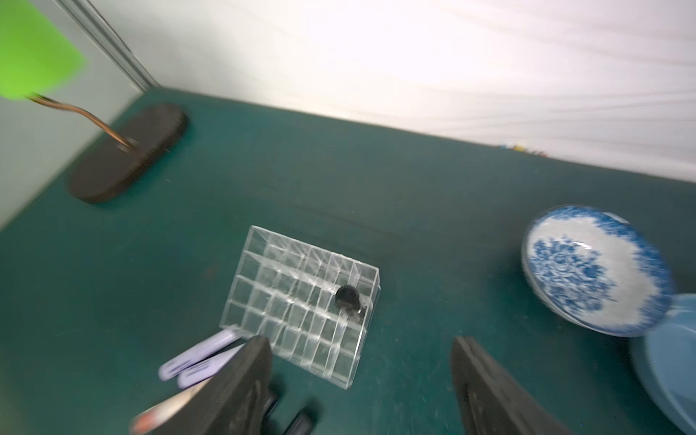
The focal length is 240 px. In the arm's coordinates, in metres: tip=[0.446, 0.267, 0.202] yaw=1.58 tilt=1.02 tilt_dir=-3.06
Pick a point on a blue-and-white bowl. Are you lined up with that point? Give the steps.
Blue-and-white bowl: pixel (598, 274)
Where the gripper would land if lowered straight down: (374, 367)
Error right in the picture ≈ 0.243 m
Error up in the picture ≈ 0.082 m
Picture right, in the arm's axes = (cos(yaw), sin(yaw)) = (cos(1.58), sin(1.58)) = (-0.009, 1.000)
Picture up, in the arm's axes = (-sin(yaw), cos(yaw)) = (-1.000, -0.009)
Move = error right * picture right + error up * picture up = 0.243 * (-0.009, 1.000) + 0.082 * (-1.000, -0.009) = (-0.084, 0.242) m
New position = tip + move = (0.446, 0.267) + (-0.084, 0.242) = (0.362, 0.509) m
Length of the move = sqrt((-0.084)^2 + 0.242^2) = 0.256 m
Lined up (within 0.02 m)? 0.256 >= 0.02, so no
